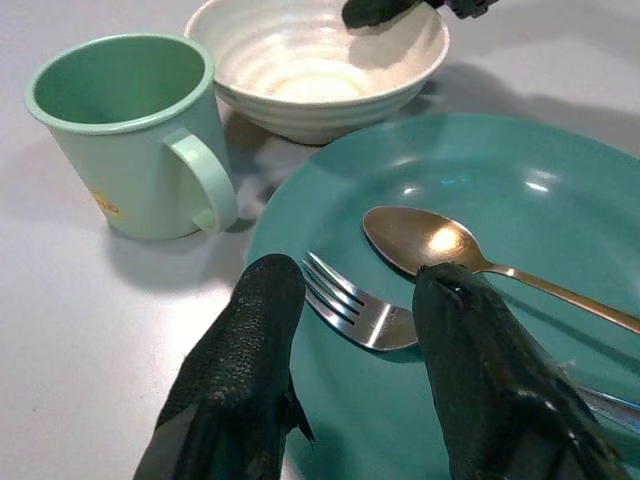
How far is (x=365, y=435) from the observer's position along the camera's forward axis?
0.15m

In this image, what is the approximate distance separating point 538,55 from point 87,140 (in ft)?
1.12

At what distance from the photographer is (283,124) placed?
23.2 centimetres

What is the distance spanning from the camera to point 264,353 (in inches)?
2.53

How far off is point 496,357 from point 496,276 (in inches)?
5.82

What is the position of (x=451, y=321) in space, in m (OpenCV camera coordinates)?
(0.024, 0.016, 0.077)

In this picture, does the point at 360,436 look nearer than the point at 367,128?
Yes

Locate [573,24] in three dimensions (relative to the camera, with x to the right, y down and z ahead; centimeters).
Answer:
(22.7, -19.4, 36.8)

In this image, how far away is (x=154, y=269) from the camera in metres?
0.21

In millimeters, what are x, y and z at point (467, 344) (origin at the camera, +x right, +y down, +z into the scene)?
(25, 18, 70)

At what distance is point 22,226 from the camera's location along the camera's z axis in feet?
0.75

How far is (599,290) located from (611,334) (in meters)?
0.02

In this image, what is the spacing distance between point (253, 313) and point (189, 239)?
16.6 cm

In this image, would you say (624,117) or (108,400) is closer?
(108,400)

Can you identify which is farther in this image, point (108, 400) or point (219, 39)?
point (219, 39)

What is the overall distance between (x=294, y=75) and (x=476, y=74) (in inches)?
5.66

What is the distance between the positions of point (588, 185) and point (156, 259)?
236 mm

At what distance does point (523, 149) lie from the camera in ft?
0.76

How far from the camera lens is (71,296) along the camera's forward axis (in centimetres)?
20.5

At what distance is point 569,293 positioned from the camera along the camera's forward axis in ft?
0.56

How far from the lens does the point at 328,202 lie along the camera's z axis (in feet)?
0.70
